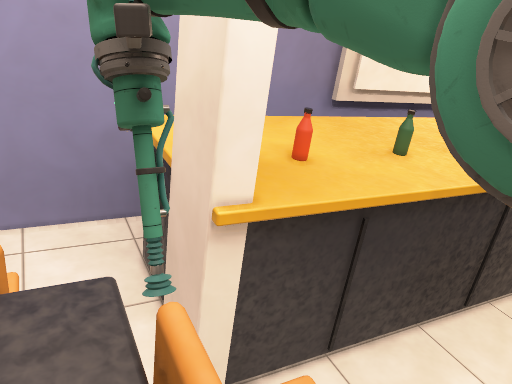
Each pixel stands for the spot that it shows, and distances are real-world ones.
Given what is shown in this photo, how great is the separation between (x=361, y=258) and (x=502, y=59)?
164.1 centimetres

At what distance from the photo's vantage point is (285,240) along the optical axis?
1.45 metres

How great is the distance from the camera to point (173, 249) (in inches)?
63.70

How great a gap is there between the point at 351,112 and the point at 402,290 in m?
1.73

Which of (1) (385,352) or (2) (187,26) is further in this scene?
(1) (385,352)

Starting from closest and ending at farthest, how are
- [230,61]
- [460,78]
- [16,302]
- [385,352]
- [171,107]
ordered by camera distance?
1. [460,78]
2. [16,302]
3. [230,61]
4. [385,352]
5. [171,107]

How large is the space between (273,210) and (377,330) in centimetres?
106.3

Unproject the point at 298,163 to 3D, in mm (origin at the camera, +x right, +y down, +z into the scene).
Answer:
(177, -119, 1715)

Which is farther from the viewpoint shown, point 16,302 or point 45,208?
point 45,208

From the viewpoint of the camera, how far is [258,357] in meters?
1.66

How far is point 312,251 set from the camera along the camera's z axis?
1.54 meters

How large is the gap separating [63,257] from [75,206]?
0.41 m

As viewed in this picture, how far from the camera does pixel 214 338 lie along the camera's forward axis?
1.49 meters

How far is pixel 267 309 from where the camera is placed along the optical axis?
1.56m

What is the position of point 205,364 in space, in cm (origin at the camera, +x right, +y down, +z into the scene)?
(-8.4, 28.6, 68.1)

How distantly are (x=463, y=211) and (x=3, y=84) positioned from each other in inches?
93.04

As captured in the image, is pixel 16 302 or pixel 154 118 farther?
pixel 16 302

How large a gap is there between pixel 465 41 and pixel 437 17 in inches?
1.07

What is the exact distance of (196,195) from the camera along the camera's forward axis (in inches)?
52.55

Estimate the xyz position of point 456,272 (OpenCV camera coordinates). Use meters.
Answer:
(1.028, 0.413, 2.110)

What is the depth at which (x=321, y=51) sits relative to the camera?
9.565 ft

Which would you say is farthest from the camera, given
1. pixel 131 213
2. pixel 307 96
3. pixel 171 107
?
pixel 307 96

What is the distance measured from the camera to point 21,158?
2.32 m
